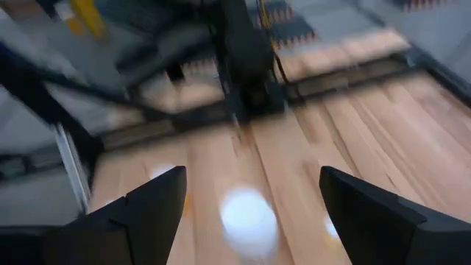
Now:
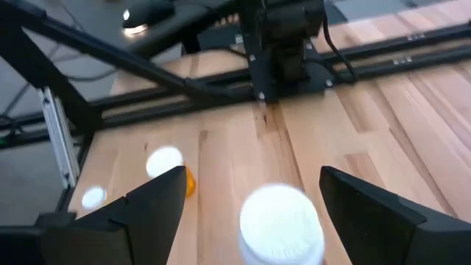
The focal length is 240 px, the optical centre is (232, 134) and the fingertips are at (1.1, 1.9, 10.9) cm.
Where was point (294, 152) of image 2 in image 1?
[263, 164]
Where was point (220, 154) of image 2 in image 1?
[206, 169]
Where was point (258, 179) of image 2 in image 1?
[237, 186]
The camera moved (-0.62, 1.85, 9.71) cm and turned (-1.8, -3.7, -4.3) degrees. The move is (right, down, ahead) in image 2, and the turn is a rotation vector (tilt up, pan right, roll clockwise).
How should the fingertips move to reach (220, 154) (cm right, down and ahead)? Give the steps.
Match in image 1: (206, 169)
Lens distortion: small
Corrected for the turn = (206, 169) rotated by (1.8, 3.7, 4.3) degrees = (219, 160)
Shift in y = 160 - 154 = 6 px, too small to triangulate
Depth ≈ 35.4 cm
Right of the camera = (x - centre x) · depth / focal length = (220 - 232) · 35.4 / 240 = -1.8 cm
Down from the camera = (y - centre y) · depth / focal length = (154 - 134) · 35.4 / 240 = 3.0 cm
From the fingertips = (right, down, depth) - fingertips = (-1.8, 3.0, 35.4) - (1.1, 1.9, 10.9) = (-2.9, 1.1, 24.5) cm
Between the fingers? no
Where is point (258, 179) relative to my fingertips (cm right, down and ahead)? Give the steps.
Match in image 1: (237, 186)
Lens distortion: small
Corrected for the turn = (237, 186) rotated by (1.8, 3.7, 4.3) degrees = (249, 179)
Shift in x = 249 - 258 = -9 px, too small to triangulate
Depth ≈ 31.8 cm
Right of the camera = (x - centre x) · depth / focal length = (258 - 232) · 31.8 / 240 = 3.4 cm
Down from the camera = (y - centre y) · depth / focal length = (179 - 134) · 31.8 / 240 = 6.0 cm
From the fingertips = (right, down, depth) - fingertips = (3.4, 6.0, 31.8) - (1.1, 1.9, 10.9) = (2.3, 4.1, 20.9) cm
Between the fingers? no
